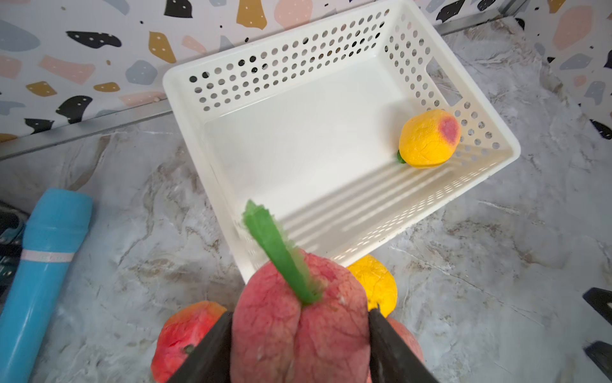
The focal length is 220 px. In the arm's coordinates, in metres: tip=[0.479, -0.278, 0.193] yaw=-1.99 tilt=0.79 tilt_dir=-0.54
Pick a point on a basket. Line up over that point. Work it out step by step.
Basket: pixel (298, 53)
Going straight down, the gripper lands at: (302, 321)
Offset right in the image ≈ 0.007 m
Offset up in the image ≈ 0.271 m
Image right, in the arm's axes = (cos(yaw), sin(yaw)) = (cos(-1.99), sin(-1.99)) = (-0.407, -0.913)
Image up, in the arm's axes = (-sin(yaw), cos(yaw)) = (0.913, -0.407)
Move = offset right × image right + offset up × image up = 0.007 × (-0.407, -0.913) + 0.271 × (0.913, -0.407) = (0.245, -0.117) m
New position = tip + move = (0.479, -0.278) + (0.245, -0.117) = (0.724, -0.395) m
Distance to move = √(0.245² + (-0.117)²) = 0.272 m
Lined up to begin with (within 0.02 m)? 0.272 ≥ 0.02, so no
